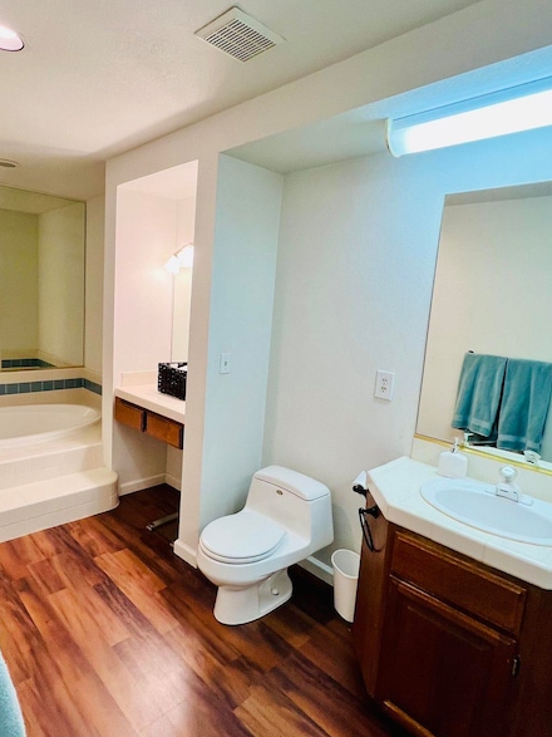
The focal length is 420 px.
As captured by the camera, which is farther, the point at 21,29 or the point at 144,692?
the point at 144,692

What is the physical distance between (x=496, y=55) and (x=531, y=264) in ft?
2.33

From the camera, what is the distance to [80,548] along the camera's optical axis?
2401 mm

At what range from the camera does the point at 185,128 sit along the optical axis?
2126mm

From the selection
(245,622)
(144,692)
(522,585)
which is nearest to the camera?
(522,585)

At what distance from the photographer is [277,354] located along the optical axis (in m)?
2.44

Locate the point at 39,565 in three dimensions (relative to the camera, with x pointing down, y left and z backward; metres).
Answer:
(1.07, 1.29, -2.21)

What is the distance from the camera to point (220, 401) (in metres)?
2.23

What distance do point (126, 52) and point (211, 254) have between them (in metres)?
0.85

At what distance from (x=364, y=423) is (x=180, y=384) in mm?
1151

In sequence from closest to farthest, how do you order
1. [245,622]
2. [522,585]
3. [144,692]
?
[522,585] → [144,692] → [245,622]

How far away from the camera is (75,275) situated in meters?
3.64

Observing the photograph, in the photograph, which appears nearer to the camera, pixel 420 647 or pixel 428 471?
pixel 420 647

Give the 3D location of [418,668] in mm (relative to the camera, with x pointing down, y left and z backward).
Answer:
(976, -454, -1430)

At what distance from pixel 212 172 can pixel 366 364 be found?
118 centimetres

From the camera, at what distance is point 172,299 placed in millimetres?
3052

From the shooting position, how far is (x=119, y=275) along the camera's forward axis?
8.84 feet

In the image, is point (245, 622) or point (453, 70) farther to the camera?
point (245, 622)

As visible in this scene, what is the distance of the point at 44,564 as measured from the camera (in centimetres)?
223

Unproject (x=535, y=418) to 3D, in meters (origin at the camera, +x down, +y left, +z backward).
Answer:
(0.19, -0.96, -1.66)

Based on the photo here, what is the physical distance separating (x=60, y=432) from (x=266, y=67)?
2.68 metres

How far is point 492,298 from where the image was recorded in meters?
1.72

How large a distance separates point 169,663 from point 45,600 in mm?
727
